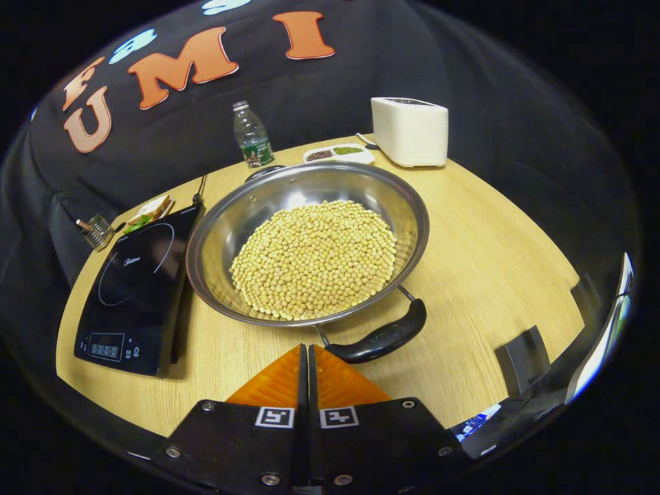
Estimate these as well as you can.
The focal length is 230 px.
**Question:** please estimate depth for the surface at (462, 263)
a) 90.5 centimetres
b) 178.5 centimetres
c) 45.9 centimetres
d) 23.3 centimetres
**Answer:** d) 23.3 centimetres

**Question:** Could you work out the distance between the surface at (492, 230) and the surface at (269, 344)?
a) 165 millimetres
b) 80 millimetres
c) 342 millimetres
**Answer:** c) 342 millimetres

